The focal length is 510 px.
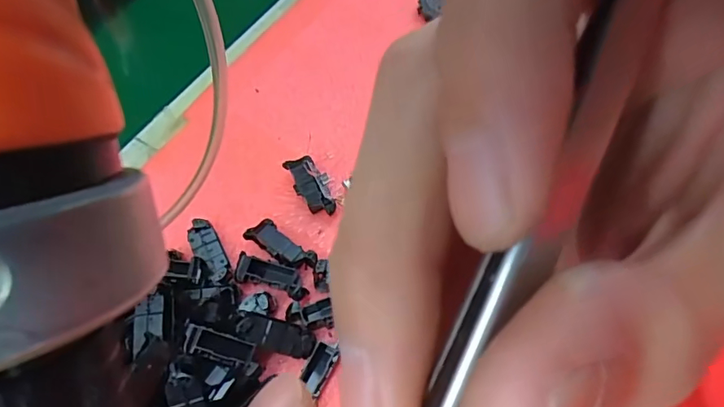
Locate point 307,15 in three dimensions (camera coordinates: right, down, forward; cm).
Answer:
(-5.2, -17.8, 47.9)

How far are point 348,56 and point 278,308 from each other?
23.3cm

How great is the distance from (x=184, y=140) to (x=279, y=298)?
0.552 ft

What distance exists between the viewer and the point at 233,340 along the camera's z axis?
1.034 feet

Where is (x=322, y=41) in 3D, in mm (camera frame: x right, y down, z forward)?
(-36, -148, 463)

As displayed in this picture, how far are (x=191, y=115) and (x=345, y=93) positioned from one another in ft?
0.447

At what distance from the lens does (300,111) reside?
1.431ft

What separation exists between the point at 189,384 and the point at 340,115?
0.804ft

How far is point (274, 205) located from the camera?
394 millimetres

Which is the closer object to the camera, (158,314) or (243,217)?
(158,314)

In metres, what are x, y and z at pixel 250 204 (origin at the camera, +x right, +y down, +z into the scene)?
(-0.087, 0.001, 0.397)

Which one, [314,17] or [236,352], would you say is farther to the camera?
[314,17]

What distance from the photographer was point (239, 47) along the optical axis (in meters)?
0.483

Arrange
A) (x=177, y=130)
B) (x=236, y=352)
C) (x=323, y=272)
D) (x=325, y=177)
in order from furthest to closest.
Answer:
(x=177, y=130)
(x=325, y=177)
(x=323, y=272)
(x=236, y=352)

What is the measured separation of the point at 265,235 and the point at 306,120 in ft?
0.385

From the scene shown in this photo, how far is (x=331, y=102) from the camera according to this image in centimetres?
44.0

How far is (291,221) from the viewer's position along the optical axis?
1.271ft

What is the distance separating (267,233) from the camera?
36.5cm

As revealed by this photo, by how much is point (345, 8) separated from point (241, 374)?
0.336 metres

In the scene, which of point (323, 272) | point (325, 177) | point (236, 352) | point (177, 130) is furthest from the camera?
point (177, 130)

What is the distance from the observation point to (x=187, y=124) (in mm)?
443

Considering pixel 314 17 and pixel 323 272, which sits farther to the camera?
pixel 314 17

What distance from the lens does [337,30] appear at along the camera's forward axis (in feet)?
1.531
